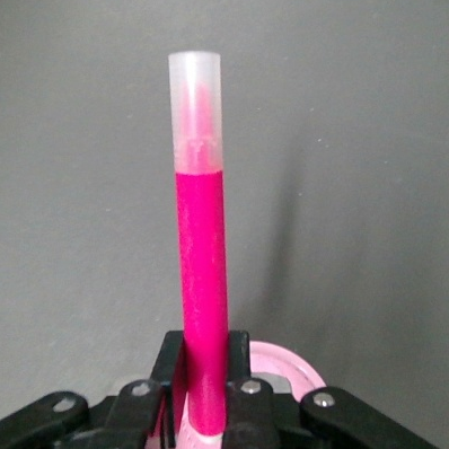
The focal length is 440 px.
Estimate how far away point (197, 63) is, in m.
0.13
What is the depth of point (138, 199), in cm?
34.1
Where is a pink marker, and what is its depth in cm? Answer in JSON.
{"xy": [193, 70], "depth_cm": 12.9}
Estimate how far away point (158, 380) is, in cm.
12.7
